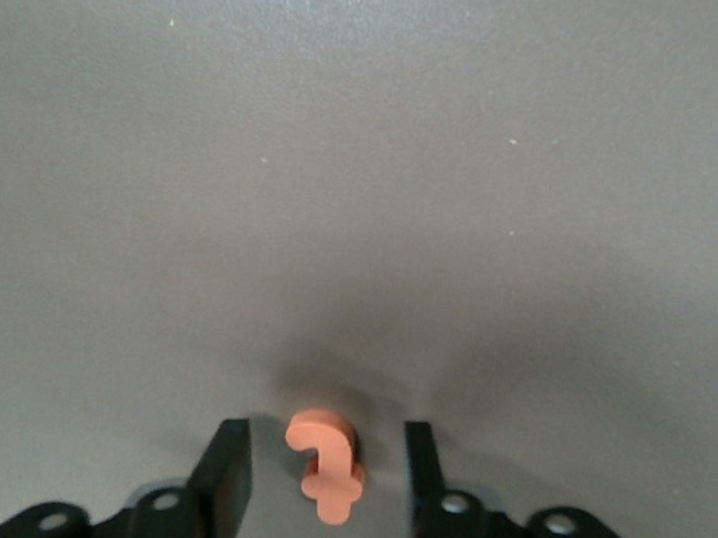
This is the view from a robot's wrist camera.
- camera range to the point at x=225, y=363: 17 centimetres
- the point at x=183, y=36 depth from viewpoint: 15 centimetres
- sensor-to-point at x=368, y=340 distance: 16 centimetres
